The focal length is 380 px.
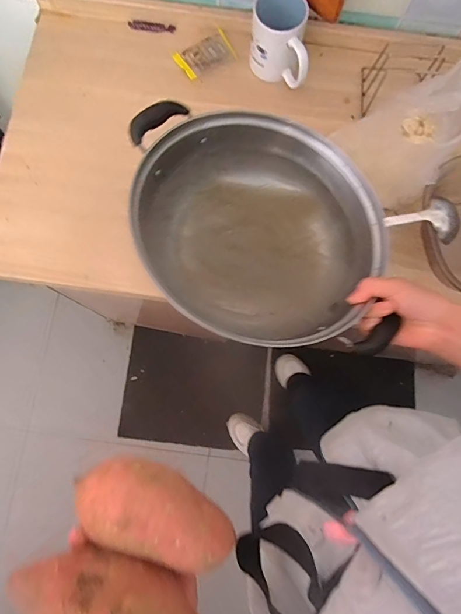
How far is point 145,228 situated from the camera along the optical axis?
417 mm

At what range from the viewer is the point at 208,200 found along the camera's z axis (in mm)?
439

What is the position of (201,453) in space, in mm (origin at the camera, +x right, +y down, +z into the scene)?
(-92, 457, 1170)

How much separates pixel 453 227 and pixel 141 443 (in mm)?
1030

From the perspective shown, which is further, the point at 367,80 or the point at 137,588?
the point at 367,80

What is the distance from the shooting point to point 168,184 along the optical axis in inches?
16.65

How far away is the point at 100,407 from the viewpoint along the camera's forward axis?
3.919 feet

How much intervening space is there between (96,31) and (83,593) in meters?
0.775

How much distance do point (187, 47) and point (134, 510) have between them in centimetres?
68.1

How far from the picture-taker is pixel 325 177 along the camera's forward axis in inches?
17.96

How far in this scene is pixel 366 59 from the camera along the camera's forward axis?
61.5cm

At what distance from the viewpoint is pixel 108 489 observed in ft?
0.941

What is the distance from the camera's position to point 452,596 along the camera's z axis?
156 millimetres

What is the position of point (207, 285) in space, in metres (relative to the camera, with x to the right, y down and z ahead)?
(-0.025, -0.024, 0.406)

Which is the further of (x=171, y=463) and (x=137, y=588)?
(x=171, y=463)

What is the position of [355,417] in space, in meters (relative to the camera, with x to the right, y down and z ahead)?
(0.157, 0.139, 0.474)

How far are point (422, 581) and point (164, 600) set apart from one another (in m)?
0.199

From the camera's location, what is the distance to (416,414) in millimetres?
420

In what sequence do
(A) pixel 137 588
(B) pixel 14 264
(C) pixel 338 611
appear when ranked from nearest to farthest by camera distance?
(C) pixel 338 611, (A) pixel 137 588, (B) pixel 14 264

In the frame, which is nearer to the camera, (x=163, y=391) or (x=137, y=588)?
(x=137, y=588)

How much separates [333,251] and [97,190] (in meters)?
0.381

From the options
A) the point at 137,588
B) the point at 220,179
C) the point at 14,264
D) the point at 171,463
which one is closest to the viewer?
the point at 137,588

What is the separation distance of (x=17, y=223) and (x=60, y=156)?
0.128 metres
